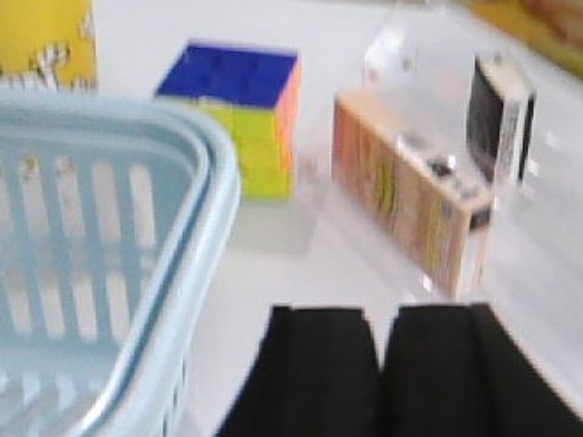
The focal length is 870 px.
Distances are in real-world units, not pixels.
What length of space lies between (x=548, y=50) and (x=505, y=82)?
0.140 feet

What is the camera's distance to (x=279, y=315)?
0.373ft

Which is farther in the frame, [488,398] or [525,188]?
[525,188]

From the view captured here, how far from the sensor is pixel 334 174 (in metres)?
0.664

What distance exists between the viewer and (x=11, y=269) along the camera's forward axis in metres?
0.497

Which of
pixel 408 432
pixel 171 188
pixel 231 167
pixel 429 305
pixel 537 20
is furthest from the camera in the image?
pixel 537 20

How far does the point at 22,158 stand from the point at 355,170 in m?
0.254

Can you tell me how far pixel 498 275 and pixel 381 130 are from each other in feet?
0.425

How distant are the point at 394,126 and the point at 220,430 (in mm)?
509

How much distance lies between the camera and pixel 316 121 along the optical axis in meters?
0.740

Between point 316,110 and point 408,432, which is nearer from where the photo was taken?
point 408,432

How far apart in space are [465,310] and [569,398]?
447mm

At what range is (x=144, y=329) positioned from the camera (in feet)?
1.061

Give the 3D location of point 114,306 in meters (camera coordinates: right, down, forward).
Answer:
(-0.098, 0.048, 0.504)

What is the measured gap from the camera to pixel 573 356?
1.797ft

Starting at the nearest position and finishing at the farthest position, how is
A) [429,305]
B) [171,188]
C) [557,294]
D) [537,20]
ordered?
[429,305]
[171,188]
[537,20]
[557,294]

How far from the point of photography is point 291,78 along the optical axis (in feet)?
2.088

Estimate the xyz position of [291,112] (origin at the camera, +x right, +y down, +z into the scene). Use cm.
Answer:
(0.0, -8.0, 65.3)

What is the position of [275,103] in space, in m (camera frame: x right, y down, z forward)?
(-0.011, -0.080, 0.604)

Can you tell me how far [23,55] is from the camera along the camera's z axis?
602mm

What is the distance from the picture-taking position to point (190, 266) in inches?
13.57

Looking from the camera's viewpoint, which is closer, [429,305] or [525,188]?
[429,305]

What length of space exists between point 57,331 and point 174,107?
0.169 m
